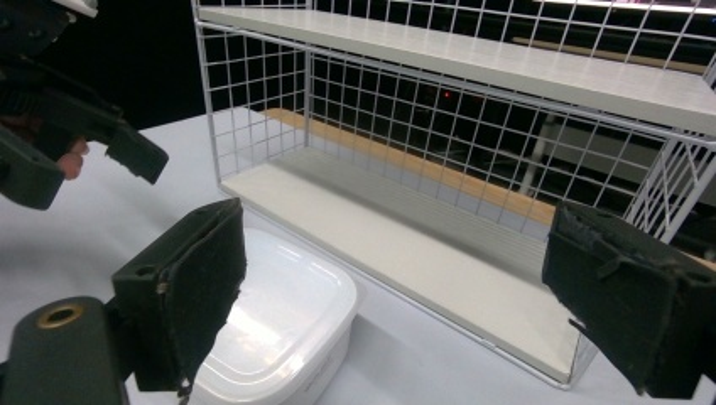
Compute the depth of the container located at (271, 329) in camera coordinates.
20.5 cm
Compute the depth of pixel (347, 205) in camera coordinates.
41.7 cm
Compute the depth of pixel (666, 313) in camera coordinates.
6.1 cm
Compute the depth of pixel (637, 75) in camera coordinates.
24.8 cm
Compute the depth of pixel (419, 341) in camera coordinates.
28.5 cm
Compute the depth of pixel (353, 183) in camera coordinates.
46.1 cm
